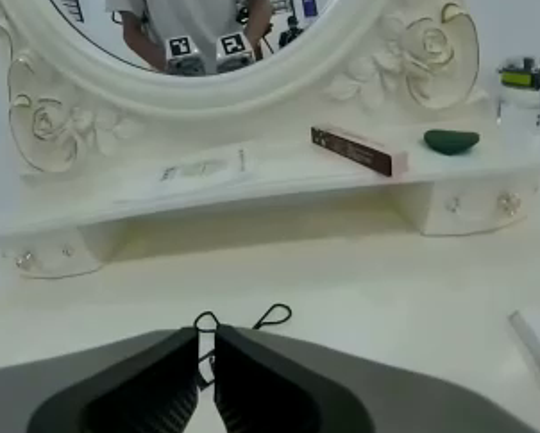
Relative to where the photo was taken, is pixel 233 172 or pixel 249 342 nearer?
pixel 249 342

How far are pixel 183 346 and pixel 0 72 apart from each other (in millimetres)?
451

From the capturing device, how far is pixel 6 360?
0.574 feet

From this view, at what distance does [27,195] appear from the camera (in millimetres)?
306

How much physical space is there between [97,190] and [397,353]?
34.1 centimetres

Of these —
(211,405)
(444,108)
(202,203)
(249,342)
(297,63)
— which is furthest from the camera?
(444,108)

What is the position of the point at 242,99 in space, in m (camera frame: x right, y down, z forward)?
(-0.028, -0.134, 0.291)

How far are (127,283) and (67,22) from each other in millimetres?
348

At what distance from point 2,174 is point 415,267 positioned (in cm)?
63.9

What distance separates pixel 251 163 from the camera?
27.8cm

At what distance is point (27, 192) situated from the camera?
31.5cm

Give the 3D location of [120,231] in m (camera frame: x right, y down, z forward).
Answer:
(-0.206, 0.024, 0.337)

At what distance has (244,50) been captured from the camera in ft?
0.974

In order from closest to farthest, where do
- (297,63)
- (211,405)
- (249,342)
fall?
(249,342) < (211,405) < (297,63)

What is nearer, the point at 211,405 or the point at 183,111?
the point at 211,405

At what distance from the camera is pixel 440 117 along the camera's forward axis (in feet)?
1.065

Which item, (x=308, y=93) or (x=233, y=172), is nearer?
(x=233, y=172)

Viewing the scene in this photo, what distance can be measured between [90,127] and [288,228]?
296mm

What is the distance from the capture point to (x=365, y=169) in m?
0.244

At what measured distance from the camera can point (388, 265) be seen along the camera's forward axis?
266 mm

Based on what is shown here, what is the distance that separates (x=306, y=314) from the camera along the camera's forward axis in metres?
0.230

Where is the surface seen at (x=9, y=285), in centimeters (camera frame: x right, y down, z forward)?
(-35.9, 10.9, 26.7)

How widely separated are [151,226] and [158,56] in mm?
239
